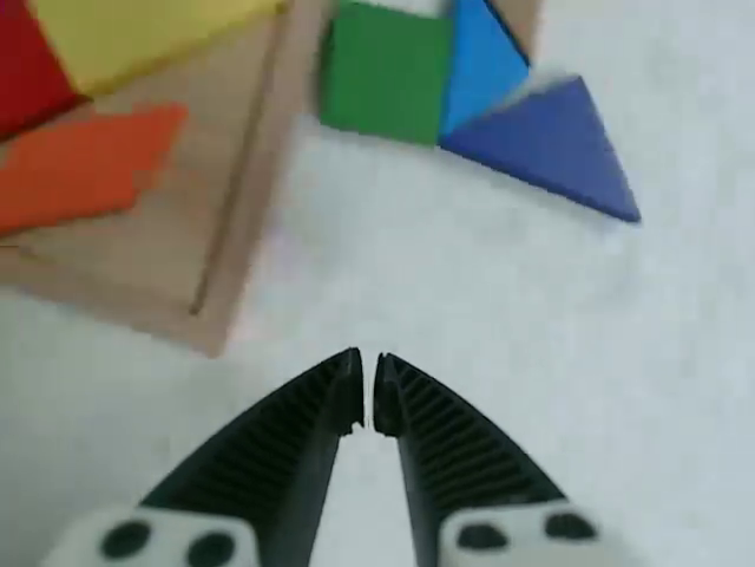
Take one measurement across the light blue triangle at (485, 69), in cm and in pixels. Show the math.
Physical span: about 2.6 cm
Opposite edges: (450, 66), (528, 73)
Span in the image = sqrt((528 - 450)^2 + (73 - 66)^2) = 78 px
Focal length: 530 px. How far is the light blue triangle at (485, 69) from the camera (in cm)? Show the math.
Distance from the camera = focal length * physical span / span in the image = 530 * 2.6 / 78 = 17.7 cm
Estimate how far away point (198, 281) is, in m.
0.177
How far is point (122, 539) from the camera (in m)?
0.073
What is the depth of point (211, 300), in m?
0.178
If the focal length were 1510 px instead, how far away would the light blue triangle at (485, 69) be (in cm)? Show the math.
Distance from the camera = focal length * physical span / span in the image = 1510 * 2.6 / 78 = 50.3 cm
